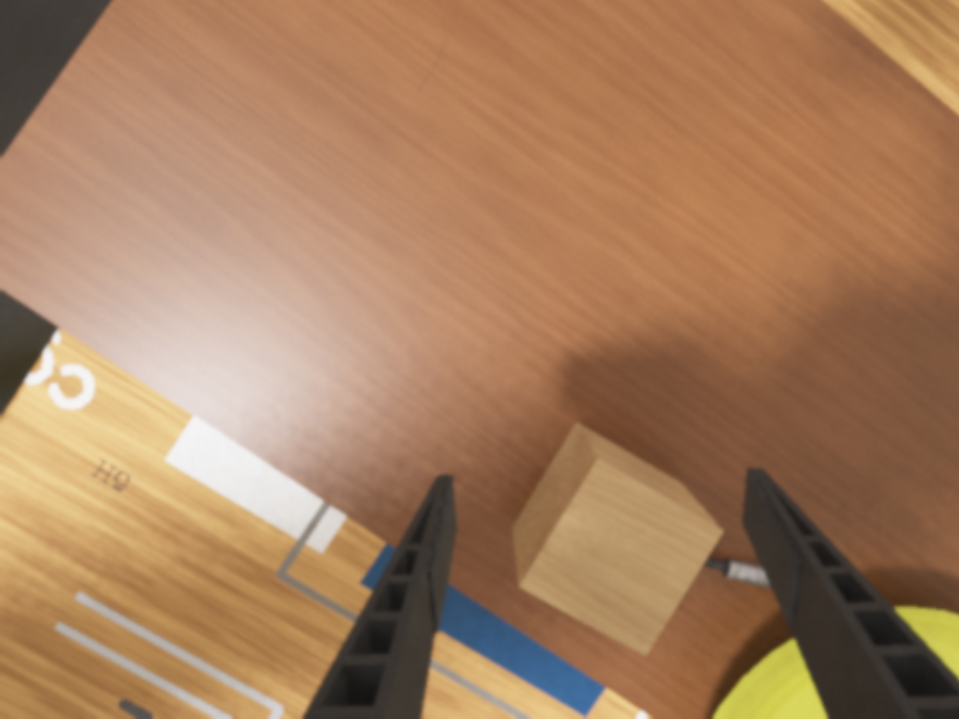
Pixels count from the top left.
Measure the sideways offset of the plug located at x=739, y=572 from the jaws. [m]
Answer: 0.058 meters to the right
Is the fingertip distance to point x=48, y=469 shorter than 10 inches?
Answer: Yes
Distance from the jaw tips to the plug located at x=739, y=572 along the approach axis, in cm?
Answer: Roughly 6.0 centimeters
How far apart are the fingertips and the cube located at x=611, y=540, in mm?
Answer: Roughly 42 millimeters
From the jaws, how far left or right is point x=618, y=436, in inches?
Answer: 0.6 inches to the right
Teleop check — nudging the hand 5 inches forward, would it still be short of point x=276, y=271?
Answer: No
